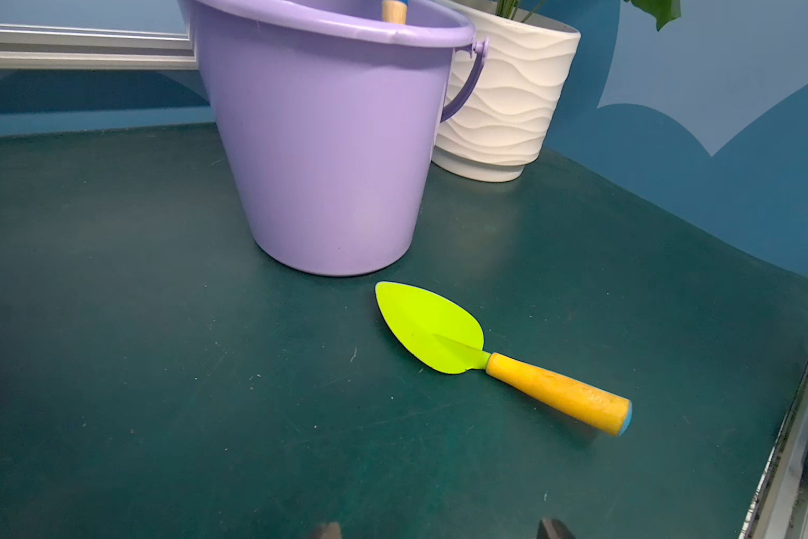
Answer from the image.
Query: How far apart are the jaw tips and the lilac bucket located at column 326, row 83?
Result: 8.6in in a straight line.
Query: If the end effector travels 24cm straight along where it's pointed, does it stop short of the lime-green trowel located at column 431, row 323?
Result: No.
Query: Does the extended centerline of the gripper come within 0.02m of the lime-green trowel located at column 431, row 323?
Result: No.
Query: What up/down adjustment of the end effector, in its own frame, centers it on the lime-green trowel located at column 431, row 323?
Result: It's 1.5in down in the gripper's frame.
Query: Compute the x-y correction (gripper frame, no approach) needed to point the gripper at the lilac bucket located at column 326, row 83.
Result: You'd move 2.6in left and 4.4in up.
